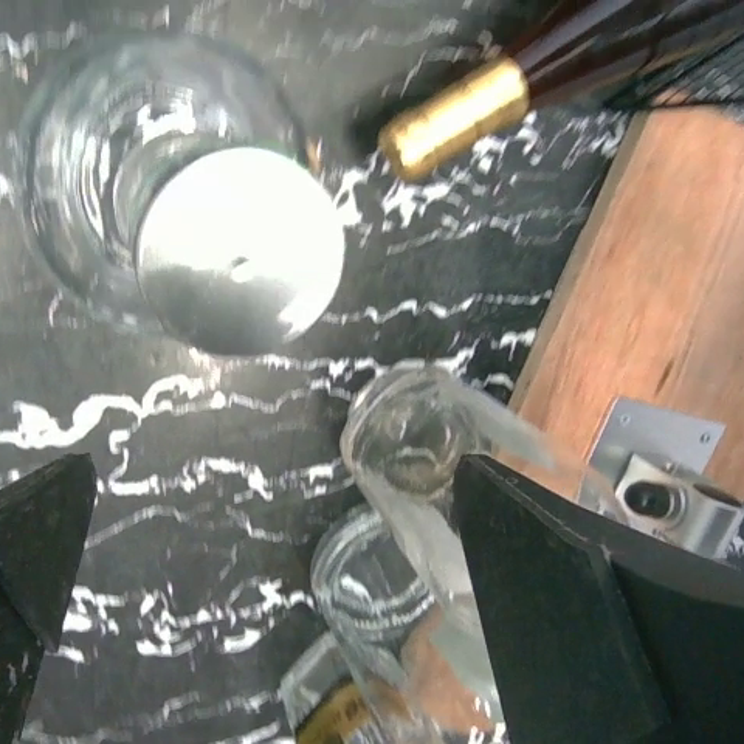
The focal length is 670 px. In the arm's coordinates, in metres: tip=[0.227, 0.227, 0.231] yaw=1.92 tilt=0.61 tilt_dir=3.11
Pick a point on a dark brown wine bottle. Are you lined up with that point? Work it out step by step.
Dark brown wine bottle: at (602, 39)
Going straight down, the gripper lands at: (167, 291)
Offset right in the picture ≈ 0.189 m
Offset up in the picture ≈ 0.116 m
Picture right, in the arm's axes = (cos(yaw), sin(yaw)) = (cos(1.92), sin(1.92)) = (-0.342, 0.940)
Picture up, in the arm's axes = (-sin(yaw), cos(yaw)) = (-0.940, -0.342)
Move = offset right · picture right + offset up · picture up = 0.189 · (-0.342, 0.940) + 0.116 · (-0.940, -0.342) = (-0.174, 0.138) m
Goal = tip + move = (0.227, 0.227) + (-0.174, 0.138) = (0.053, 0.365) m
Length of the move = √((-0.174)² + 0.138²) = 0.222 m
Lined up (within 0.02 m)? 0.222 ≥ 0.02, so no
